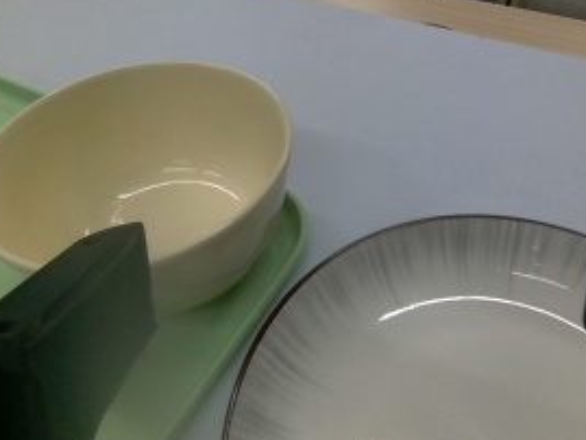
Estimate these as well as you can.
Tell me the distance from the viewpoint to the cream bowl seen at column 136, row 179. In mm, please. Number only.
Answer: 245
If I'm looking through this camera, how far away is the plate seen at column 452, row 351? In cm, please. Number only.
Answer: 18
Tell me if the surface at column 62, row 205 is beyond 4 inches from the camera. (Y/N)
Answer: Y
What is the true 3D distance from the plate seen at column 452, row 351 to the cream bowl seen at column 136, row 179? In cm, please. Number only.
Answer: 17
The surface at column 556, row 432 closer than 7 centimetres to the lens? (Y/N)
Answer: N
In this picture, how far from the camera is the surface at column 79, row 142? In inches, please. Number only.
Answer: 9
